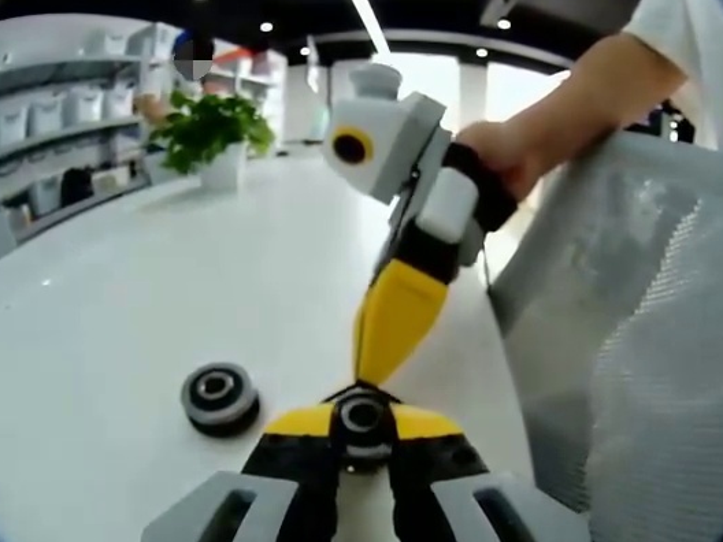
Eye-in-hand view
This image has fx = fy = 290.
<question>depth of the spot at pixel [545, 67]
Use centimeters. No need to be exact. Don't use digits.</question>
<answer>Three hundred forty-three centimetres.</answer>
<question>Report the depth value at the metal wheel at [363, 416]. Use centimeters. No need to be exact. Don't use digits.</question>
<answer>Twelve centimetres.</answer>
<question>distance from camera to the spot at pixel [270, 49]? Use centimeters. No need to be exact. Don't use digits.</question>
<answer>Three hundred forty-six centimetres.</answer>
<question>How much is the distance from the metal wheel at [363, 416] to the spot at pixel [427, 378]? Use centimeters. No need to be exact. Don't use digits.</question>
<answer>Six centimetres.</answer>
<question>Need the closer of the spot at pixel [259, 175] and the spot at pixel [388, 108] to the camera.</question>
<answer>The spot at pixel [388, 108].</answer>
